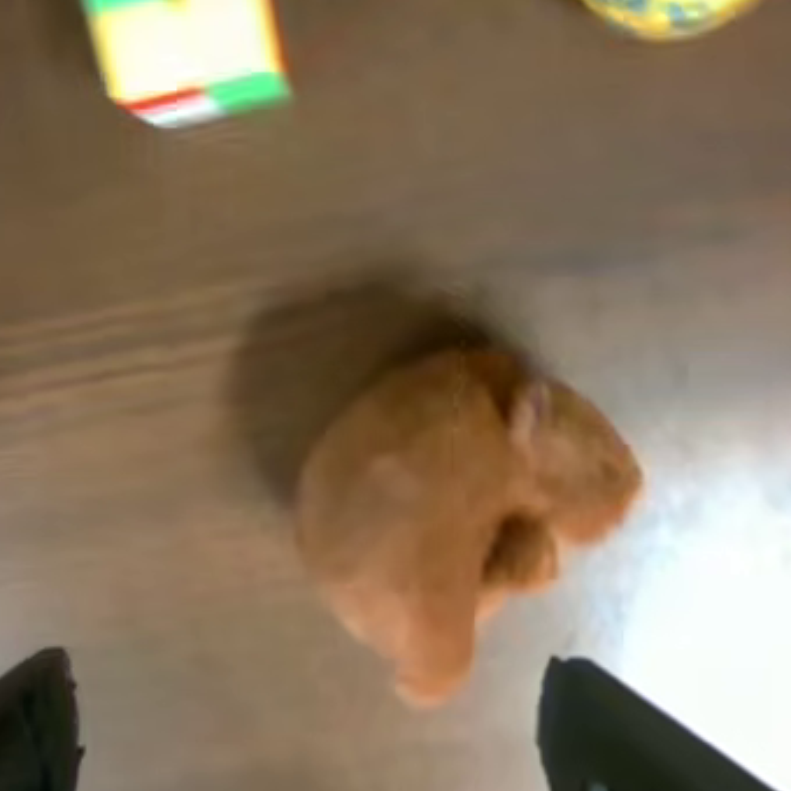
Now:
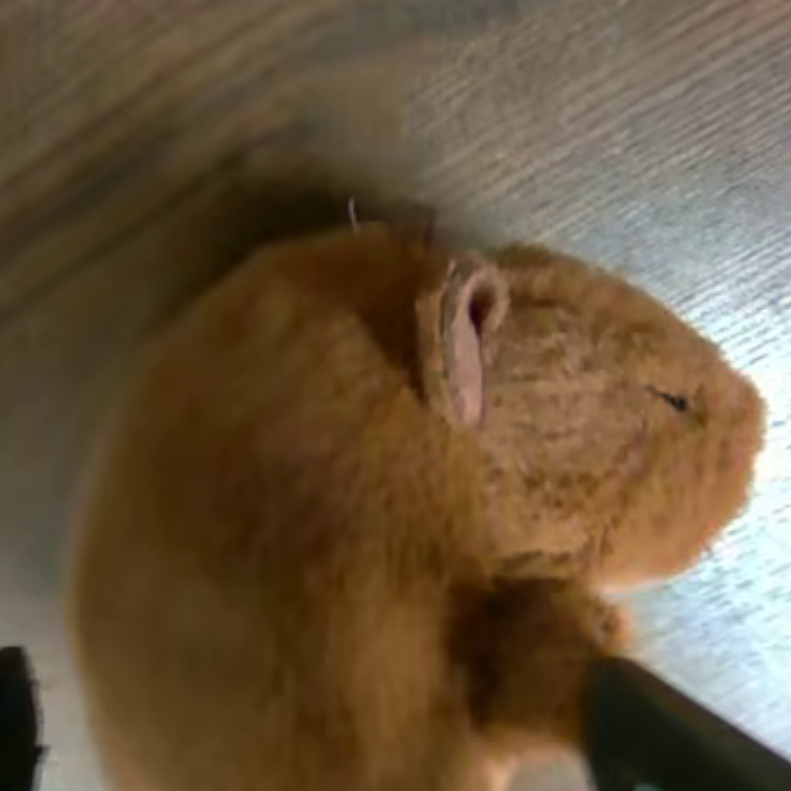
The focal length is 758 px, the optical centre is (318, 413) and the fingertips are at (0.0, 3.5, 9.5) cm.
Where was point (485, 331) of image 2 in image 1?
[537, 413]
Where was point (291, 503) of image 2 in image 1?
[438, 456]
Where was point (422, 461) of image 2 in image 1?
[498, 453]
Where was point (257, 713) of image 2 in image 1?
[412, 530]
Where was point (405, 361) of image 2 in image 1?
[503, 411]
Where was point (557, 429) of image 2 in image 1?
[554, 463]
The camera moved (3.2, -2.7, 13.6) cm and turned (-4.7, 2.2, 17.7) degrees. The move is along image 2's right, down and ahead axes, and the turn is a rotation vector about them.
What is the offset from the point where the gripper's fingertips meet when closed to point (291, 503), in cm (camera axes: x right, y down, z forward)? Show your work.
Same point in image 1: (438, 456)
Lens distortion: small
Without the rotation = (438, 456) rotated by (4.7, -2.2, -17.7) degrees = (407, 361)
Shift in y = 361 - 503 = -142 px
Pixels from centre = 361 - 413 = -52 px
Depth = (focal length * move down - pixels from centre * move ahead) / shift = (758 * (-2.7) - (-52) * 13.6) / (-142) = (-2046.6 - (-707.2)) / (-142) = -1339.4 / (-142) = 9.4 cm
Right of the camera = (x - centre x) * depth / focal length = (291 - 318) * 9.4 / 758 = -0.3 cm
Down from the camera = (y - centre y) * depth / focal length = (503 - 413) * 9.4 / 758 = 1.1 cm
Offset = (right, down, depth) - fingertips = (-0.3, 1.1, 9.4) - (0.0, 3.5, 9.5) = (-0.3, -2.4, -0.1) cm
Between the fingers? no
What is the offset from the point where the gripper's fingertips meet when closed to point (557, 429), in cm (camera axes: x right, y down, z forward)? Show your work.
Same point in image 1: (554, 463)
Lens distortion: small
Without the rotation = (554, 463) rotated by (4.7, -2.2, -17.7) degrees = (518, 333)
Shift in y = 333 - 429 = -96 px
Pixels from centre = 333 - 413 = -80 px
Depth = (focal length * move down - pixels from centre * move ahead) / shift = (758 * (-2.7) - (-80) * 13.6) / (-96) = (-2046.6 - (-1088)) / (-96) = -958.6 / (-96) = 10.0 cm
Right of the camera = (x - centre x) * depth / focal length = (557 - 318) * 10.0 / 758 = 3.2 cm
Down from the camera = (y - centre y) * depth / focal length = (429 - 413) * 10.0 / 758 = 0.2 cm
Offset = (right, down, depth) - fingertips = (3.2, 0.2, 10.0) - (0.0, 3.5, 9.5) = (3.2, -3.3, 0.5) cm
Between the fingers? no
